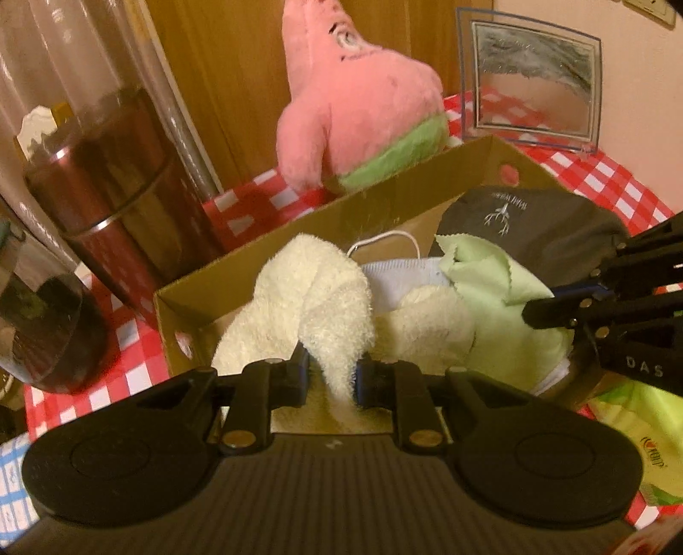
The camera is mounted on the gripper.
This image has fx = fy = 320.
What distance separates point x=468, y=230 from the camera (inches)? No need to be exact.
9 inches or so.
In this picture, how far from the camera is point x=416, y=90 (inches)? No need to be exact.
The depth is 9 inches.
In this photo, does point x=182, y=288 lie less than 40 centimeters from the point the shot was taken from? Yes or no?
Yes.
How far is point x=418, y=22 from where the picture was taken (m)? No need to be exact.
It's about 0.32 meters away.
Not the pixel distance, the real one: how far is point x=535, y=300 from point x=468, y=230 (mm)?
About 86 millimeters, straight-line.
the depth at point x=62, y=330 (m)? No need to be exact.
About 0.20 meters from the camera.
